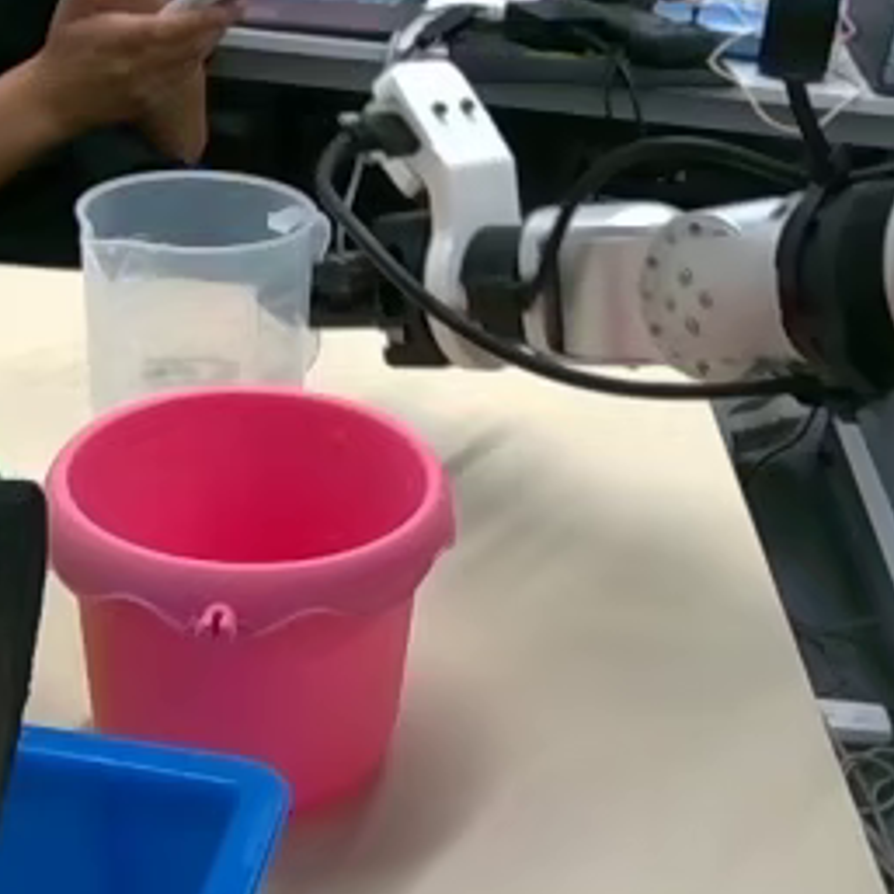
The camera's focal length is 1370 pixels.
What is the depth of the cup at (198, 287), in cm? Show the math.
Actual size ≈ 8.5 cm
Edges: (87, 295), (313, 279)
Size in pixels = √((313 − 87)² + (295 − 279)²) = 227 px
Depth = focal length × actual size / size in pixels = 1370 × 8.5 / 227 = 51.3 cm
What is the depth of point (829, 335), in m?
0.447
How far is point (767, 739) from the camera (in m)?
0.439
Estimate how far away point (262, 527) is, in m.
0.444
